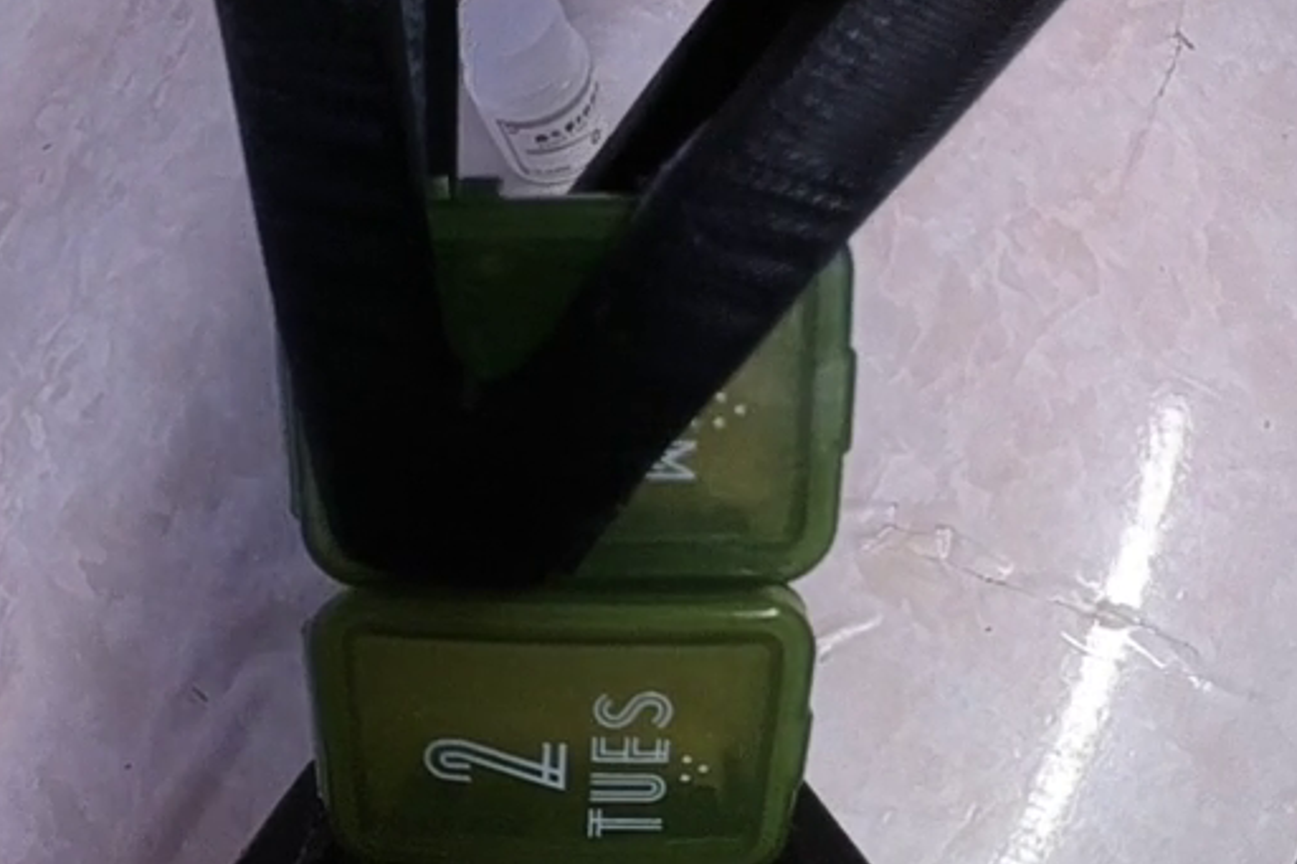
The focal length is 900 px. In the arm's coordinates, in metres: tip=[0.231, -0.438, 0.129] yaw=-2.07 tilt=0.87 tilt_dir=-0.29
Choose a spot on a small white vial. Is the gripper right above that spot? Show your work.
Small white vial: at (525, 62)
Spot straight below the gripper: (543, 797)
Offset right in the picture: about -0.016 m
Offset up in the picture: about 0.157 m
Picture right, in the arm's axes = (cos(yaw), sin(yaw)) = (cos(-2.07), sin(-2.07)) = (-0.479, -0.878)
Picture up, in the arm's axes = (-sin(yaw), cos(yaw)) = (0.878, -0.479)
Move = offset right * picture right + offset up * picture up = -0.016 * (-0.479, -0.878) + 0.157 * (0.878, -0.479) = (0.146, -0.061) m
New position = tip + move = (0.231, -0.438) + (0.146, -0.061) = (0.377, -0.499) m
Distance to move = sqrt(0.146^2 + (-0.061)^2) = 0.158 m
Lined up (within 0.02 m)? 0.158 >= 0.02, so no
